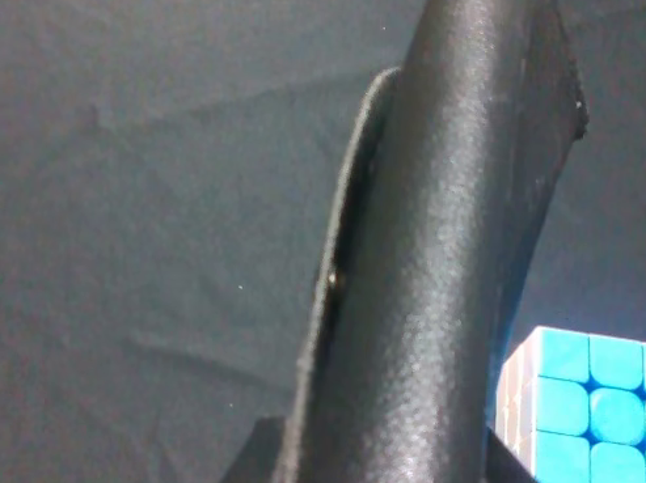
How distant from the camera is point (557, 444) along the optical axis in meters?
0.251

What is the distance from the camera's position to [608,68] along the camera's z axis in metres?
0.373

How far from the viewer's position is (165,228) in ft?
1.081

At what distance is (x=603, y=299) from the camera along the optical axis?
328 mm

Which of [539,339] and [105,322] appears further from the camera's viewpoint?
[105,322]

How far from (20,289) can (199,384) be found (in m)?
0.082

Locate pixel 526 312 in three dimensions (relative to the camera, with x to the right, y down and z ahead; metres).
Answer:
(0.082, 0.029, 0.323)

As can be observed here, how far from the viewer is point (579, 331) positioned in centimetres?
32.1

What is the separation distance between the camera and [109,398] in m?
0.305

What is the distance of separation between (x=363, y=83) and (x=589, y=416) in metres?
0.181

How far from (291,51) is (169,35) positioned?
0.056m

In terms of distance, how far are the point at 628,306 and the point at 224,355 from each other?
0.165 m

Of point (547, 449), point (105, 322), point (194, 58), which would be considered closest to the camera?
point (547, 449)

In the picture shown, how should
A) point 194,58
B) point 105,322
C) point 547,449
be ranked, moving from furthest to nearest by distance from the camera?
point 194,58 > point 105,322 > point 547,449

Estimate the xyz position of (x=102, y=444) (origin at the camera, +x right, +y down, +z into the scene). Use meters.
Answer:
(-0.081, 0.075, 0.298)

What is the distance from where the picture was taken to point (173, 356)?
310mm

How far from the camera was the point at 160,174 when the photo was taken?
339 mm

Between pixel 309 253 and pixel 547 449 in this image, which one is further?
pixel 309 253

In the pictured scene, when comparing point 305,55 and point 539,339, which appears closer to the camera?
point 539,339

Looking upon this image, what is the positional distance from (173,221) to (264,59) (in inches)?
3.51

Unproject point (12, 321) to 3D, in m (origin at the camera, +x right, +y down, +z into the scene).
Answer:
(-0.121, 0.031, 0.315)

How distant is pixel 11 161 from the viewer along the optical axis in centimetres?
34.1

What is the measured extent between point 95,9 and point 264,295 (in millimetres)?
159
